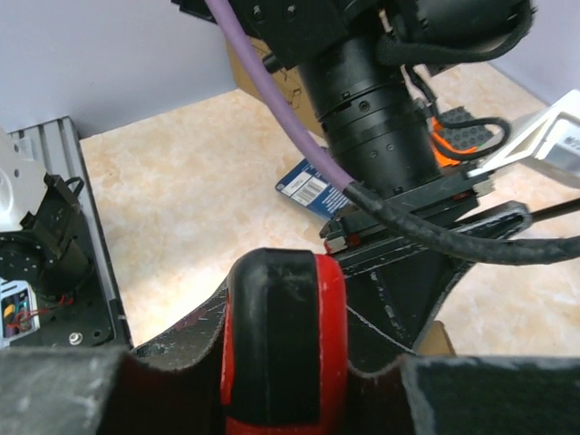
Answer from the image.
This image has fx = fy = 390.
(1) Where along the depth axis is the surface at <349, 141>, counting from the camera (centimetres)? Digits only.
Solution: 21.5
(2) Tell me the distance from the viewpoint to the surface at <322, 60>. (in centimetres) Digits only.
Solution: 21.0
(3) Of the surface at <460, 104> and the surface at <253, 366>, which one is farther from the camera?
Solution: surface at <460, 104>
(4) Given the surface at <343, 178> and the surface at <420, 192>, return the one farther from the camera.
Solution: surface at <420, 192>
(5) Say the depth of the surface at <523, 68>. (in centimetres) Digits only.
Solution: 68.1
